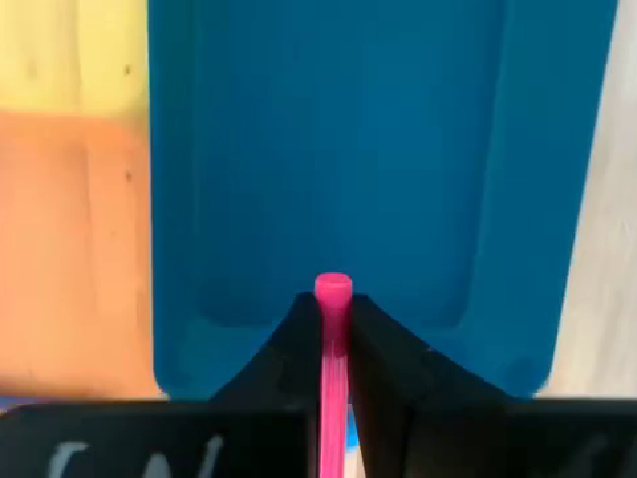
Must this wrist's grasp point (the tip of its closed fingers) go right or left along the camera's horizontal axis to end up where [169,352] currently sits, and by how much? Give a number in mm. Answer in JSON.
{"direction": "left", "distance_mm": 76}

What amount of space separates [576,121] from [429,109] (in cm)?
7.4

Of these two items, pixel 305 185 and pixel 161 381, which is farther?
pixel 305 185

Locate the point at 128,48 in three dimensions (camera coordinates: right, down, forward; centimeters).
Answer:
(-9.6, -9.6, 21.1)

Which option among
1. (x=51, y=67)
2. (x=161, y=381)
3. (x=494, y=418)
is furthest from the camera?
(x=51, y=67)

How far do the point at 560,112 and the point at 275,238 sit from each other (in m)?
0.17

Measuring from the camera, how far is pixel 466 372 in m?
0.07

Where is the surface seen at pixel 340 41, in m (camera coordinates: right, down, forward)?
(0.011, -0.104, 0.227)

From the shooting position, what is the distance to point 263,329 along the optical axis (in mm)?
252

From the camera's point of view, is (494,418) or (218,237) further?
(218,237)

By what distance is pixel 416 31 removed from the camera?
231 mm

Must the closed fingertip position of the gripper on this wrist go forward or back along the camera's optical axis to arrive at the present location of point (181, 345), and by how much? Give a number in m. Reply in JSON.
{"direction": "forward", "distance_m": 0.111}

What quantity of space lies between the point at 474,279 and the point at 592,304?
0.09m

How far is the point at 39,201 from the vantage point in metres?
0.22

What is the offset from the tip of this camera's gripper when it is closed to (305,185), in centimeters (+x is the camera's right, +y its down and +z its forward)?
(-1.2, -5.0, 13.0)

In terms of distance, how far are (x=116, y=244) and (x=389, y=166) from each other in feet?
0.52

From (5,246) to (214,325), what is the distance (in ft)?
0.40

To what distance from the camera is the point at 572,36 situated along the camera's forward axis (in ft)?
0.79

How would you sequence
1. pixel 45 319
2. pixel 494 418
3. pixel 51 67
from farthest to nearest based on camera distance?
pixel 45 319 > pixel 51 67 > pixel 494 418

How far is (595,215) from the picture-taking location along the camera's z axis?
0.881ft

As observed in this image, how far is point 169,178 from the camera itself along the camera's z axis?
0.21 metres

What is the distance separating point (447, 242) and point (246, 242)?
0.388 feet

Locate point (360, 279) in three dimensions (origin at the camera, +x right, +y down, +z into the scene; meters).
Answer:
(0.024, 0.024, 0.255)

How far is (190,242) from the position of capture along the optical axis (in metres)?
0.23

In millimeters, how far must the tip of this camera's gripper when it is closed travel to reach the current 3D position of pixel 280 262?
139

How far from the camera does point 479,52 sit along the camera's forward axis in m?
0.24

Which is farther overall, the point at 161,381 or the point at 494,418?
the point at 161,381
